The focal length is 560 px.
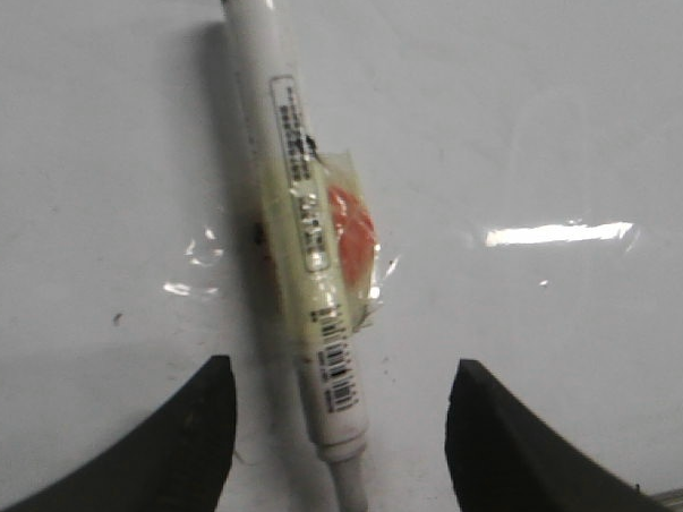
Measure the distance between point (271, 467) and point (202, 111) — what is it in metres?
0.095

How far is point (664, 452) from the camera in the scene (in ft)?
0.653

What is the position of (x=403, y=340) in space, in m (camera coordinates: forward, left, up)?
(0.163, -0.018, -0.024)

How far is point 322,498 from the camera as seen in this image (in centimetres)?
15.7

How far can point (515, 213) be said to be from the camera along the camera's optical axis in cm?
17.3

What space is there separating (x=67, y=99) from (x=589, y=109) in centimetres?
15.4

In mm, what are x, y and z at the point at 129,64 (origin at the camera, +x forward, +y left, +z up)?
(134, 51, 46)

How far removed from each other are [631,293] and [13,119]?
0.189 m

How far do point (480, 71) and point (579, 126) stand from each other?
4.0 cm

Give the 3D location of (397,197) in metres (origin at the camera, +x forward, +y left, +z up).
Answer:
(0.159, -0.016, 0.017)

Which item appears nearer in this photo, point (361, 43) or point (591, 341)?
point (361, 43)

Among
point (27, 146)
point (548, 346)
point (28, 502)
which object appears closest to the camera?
point (28, 502)

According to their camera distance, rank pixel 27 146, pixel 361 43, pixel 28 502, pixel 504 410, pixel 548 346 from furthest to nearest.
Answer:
1. pixel 548 346
2. pixel 361 43
3. pixel 27 146
4. pixel 504 410
5. pixel 28 502

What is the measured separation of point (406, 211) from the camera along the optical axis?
0.527ft

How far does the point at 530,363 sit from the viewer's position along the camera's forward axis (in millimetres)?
178

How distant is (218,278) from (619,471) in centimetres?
15.0

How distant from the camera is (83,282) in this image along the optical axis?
5.25 inches

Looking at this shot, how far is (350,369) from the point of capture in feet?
0.431

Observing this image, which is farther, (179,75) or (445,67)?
(445,67)

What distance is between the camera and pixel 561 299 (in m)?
0.181

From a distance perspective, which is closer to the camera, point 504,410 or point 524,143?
point 504,410

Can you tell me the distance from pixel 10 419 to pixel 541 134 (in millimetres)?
164

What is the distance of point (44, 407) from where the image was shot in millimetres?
132
